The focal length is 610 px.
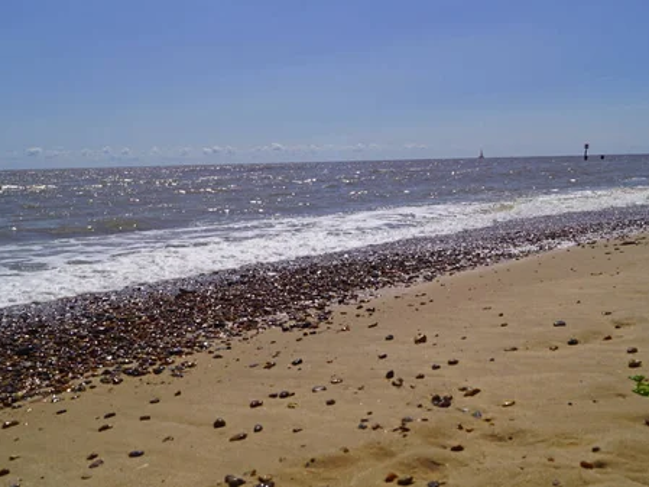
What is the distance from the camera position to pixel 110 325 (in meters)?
9.08

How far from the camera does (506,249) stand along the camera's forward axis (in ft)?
48.7

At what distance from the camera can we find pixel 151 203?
40300mm

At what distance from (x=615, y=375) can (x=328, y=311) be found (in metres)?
4.75

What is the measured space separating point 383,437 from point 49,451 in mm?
2794

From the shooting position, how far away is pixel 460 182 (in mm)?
55114

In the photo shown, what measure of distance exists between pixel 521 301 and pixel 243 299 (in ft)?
15.0

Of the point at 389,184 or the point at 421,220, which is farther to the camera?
the point at 389,184

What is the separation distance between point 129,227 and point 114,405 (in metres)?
20.1

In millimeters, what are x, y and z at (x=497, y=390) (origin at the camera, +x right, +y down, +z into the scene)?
(1470, 1249, 5102)

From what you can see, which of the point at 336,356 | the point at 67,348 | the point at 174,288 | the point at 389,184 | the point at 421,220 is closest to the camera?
the point at 336,356

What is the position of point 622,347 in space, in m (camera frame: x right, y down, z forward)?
(2.91, 1.02, 5.84)

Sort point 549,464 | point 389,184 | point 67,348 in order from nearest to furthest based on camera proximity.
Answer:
point 549,464
point 67,348
point 389,184

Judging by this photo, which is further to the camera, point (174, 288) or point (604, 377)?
point (174, 288)

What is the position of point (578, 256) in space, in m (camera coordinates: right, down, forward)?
(5.27, 0.27, 12.44)

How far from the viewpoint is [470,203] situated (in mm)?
31954

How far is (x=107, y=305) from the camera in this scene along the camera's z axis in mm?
10505

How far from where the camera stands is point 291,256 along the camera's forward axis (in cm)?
1556

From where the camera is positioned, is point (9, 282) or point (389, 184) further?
point (389, 184)

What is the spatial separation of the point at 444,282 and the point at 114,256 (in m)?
9.61

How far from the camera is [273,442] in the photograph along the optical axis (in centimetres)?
460

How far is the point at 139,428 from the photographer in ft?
17.5

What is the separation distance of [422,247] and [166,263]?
6.50 meters
